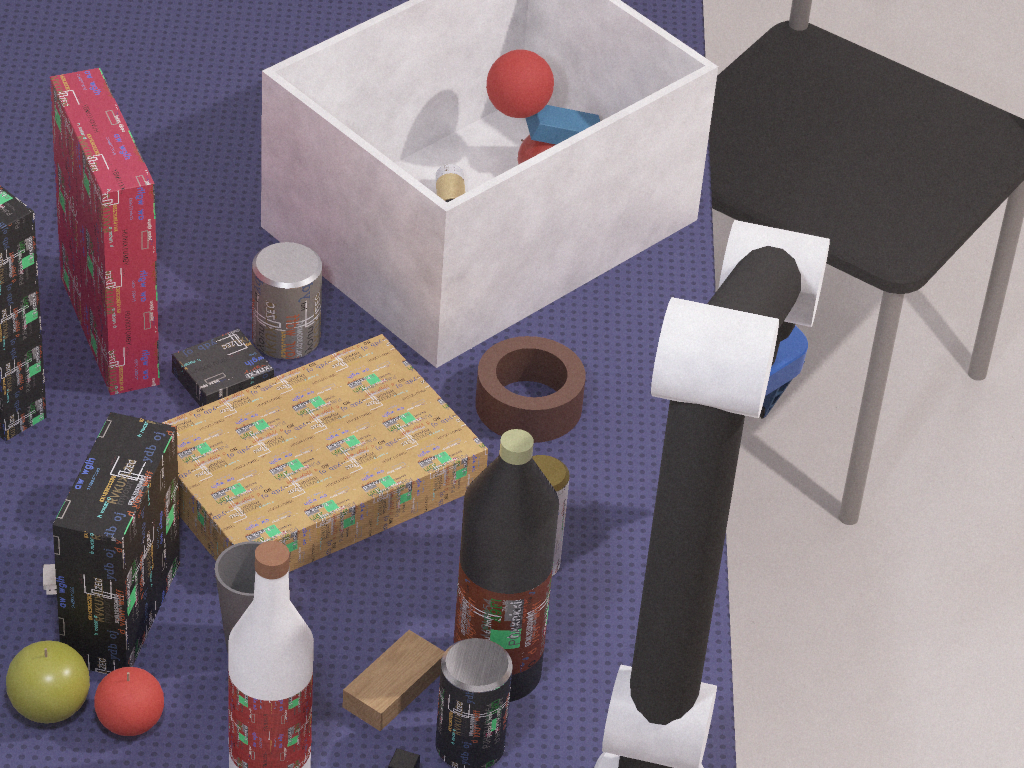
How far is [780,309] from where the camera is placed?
2.557 metres

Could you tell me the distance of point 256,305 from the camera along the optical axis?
3.155 meters

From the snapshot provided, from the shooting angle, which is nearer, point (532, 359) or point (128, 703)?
point (128, 703)

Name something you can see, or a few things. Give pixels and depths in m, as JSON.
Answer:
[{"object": "USB stick", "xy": [49, 580], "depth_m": 2.925}]

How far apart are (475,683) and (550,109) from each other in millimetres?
898

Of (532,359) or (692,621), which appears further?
(532,359)

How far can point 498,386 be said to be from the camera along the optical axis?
10.208 ft

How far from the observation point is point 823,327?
4.453m

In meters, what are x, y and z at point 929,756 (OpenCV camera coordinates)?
(0.543, 0.484, 3.853)

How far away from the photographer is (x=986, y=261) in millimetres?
4589

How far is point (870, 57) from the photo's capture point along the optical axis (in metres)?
4.183

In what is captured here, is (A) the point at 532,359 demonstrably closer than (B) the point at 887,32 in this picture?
Yes

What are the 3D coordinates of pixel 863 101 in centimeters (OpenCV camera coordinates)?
(48.7, -39.2, 410.8)

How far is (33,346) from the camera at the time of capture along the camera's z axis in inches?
119.01

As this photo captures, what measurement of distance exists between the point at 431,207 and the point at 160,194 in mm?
449

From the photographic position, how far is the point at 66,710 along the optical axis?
109.11 inches

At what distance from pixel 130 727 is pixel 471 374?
62.4 centimetres

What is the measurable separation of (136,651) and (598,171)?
0.751 m
